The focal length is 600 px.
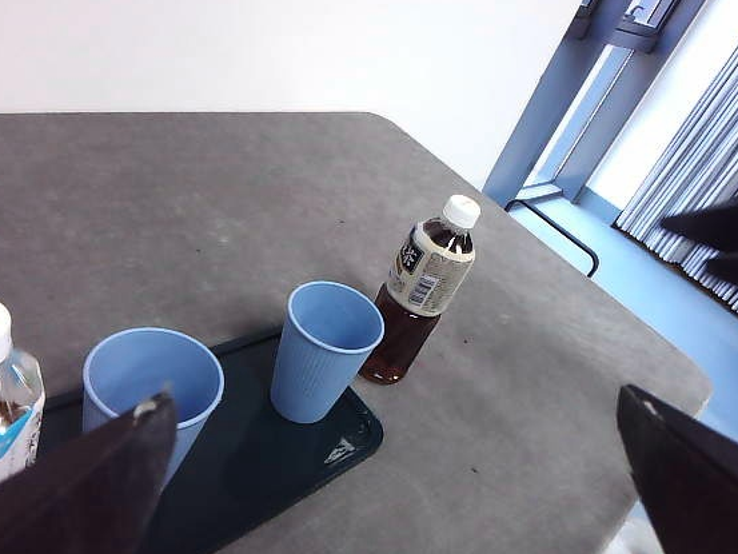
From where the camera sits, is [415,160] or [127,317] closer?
[127,317]

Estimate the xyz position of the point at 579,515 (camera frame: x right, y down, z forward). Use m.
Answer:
(0.205, 0.233, 0.590)

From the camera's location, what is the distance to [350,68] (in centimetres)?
110.6

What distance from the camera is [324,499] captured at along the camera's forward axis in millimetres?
502

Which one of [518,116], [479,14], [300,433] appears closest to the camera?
[300,433]

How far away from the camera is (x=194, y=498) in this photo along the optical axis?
1.506ft

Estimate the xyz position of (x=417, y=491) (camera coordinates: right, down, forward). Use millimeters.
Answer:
(43, 190, 541)

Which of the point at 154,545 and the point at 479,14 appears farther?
the point at 479,14

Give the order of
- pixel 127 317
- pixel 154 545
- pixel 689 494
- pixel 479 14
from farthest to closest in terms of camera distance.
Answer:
pixel 479 14
pixel 127 317
pixel 154 545
pixel 689 494

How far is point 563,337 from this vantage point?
834mm

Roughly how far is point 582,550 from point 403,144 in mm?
804

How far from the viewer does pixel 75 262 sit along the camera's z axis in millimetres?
604

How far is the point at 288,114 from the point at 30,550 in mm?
1039

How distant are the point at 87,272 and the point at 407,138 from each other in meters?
0.746

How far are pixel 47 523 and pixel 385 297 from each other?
499mm

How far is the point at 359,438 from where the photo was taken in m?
0.559

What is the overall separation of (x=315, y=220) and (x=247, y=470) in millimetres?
408

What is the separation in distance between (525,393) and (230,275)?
36.4 centimetres

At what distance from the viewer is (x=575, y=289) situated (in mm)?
961

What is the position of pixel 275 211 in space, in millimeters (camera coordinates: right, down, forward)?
(-124, -87, 809)

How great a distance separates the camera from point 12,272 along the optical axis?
1.854 ft

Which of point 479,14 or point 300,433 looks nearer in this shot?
point 300,433

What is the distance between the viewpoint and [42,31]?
707 millimetres
